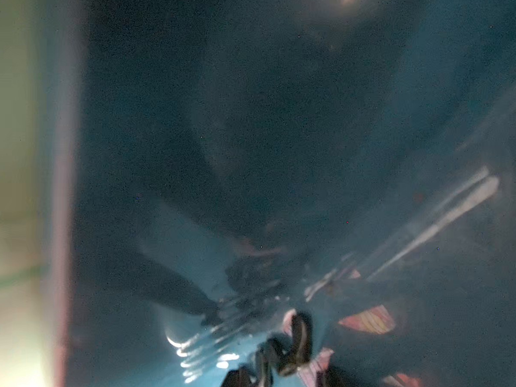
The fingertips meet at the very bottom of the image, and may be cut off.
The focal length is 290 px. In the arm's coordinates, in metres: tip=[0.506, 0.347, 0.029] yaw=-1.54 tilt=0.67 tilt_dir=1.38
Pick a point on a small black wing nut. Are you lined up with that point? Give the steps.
Small black wing nut: pixel (278, 349)
Where the gripper would land if it went straight down: (304, 368)
Gap right in the picture ≈ -0.012 m
Gap up in the picture ≈ 0.001 m
Picture right, in the arm's axes = (cos(yaw), sin(yaw)) = (cos(-1.54), sin(-1.54)) = (0.031, -1.000)
Picture up, in the arm's axes = (-sin(yaw), cos(yaw)) = (1.000, 0.031)
Move = gap right × picture right + gap up × picture up = -0.012 × (0.031, -1.000) + 0.001 × (1.000, 0.031) = (0.001, 0.012) m
New position = tip + move = (0.506, 0.347) + (0.001, 0.012) = (0.507, 0.359) m
Length of the move = √(0.001² + 0.012²) = 0.012 m
Lined up (within 0.02 m)? 0.012 < 0.02, so yes
